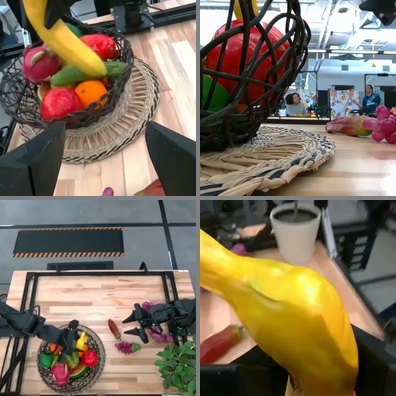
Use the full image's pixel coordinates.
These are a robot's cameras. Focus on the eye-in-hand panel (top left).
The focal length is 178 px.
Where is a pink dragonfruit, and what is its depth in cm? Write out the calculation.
Position in the image: (40, 64)
Edge pixels: (35, 47), (46, 80)
Size in the image = √((46 - 35)² + (80 - 47)²) = 35 px
Real size ≈ 8.0 cm
Depth = focal length × real size / size in the image = 178 × 8.0 / 35 = 40.7 cm
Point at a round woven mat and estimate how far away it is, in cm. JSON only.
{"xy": [131, 117], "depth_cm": 39.6}
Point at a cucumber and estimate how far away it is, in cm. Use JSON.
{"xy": [83, 73], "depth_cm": 35.7}
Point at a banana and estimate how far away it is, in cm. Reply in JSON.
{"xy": [63, 37], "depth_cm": 27.8}
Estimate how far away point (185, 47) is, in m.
0.509
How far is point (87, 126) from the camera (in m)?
0.409
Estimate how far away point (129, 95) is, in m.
0.439
